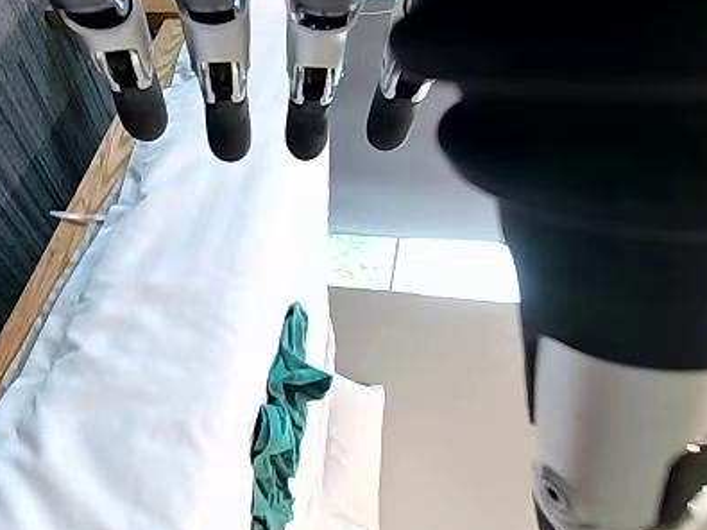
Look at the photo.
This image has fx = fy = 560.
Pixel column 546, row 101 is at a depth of 0.07 metres.
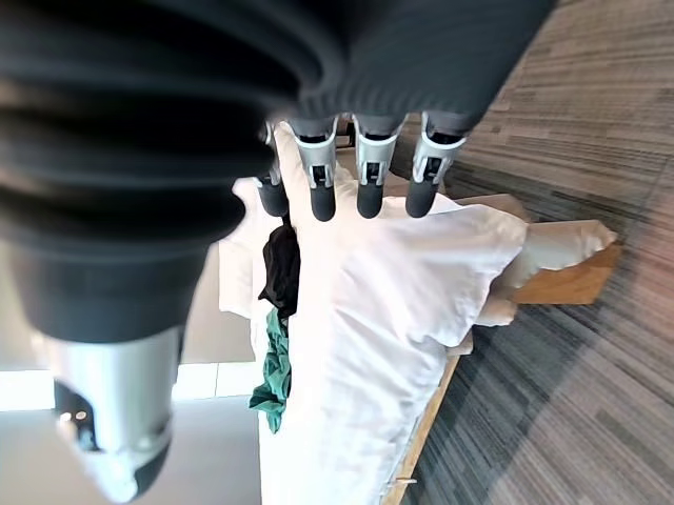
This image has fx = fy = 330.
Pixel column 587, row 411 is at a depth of 0.67 metres.
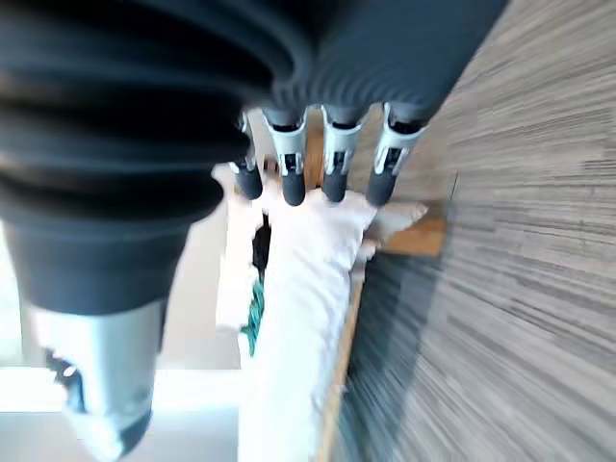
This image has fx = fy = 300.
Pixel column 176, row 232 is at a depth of 0.08 metres.
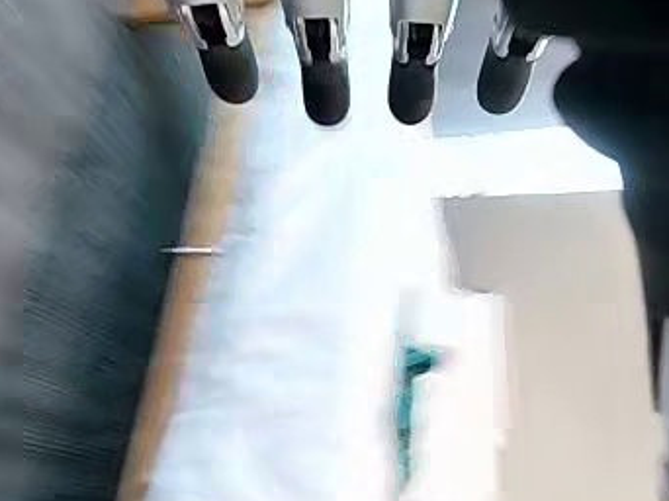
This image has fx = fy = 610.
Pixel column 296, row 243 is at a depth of 0.88 metres.
